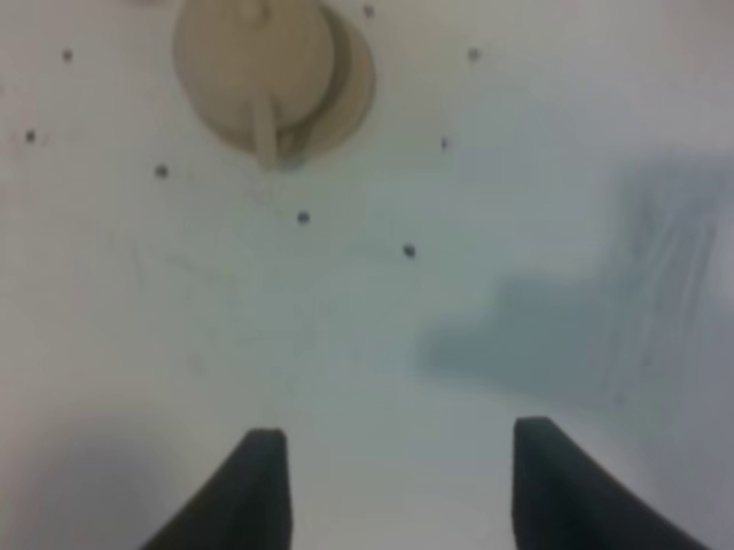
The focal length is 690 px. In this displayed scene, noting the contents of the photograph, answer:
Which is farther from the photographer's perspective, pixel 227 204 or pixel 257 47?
pixel 227 204

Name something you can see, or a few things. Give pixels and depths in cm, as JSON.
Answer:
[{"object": "teapot", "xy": [255, 55], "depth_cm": 35.7}]

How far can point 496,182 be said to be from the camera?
1.361 ft

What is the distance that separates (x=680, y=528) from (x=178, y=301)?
0.978ft

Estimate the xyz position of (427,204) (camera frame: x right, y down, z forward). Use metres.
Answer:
(0.037, -0.045, 0.411)

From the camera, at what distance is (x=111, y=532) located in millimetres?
365

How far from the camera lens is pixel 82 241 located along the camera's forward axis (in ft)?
1.33

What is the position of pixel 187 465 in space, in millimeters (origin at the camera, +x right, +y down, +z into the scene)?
(-96, 100, 374)

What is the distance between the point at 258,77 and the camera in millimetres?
359

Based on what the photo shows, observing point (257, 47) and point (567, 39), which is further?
point (567, 39)

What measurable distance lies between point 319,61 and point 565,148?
0.16 meters

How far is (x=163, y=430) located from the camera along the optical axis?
14.90 inches

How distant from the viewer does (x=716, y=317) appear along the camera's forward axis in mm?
394

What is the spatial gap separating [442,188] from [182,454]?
8.31 inches

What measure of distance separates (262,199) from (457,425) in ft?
0.57

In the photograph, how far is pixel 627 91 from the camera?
430 millimetres

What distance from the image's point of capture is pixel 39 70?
1.419 feet
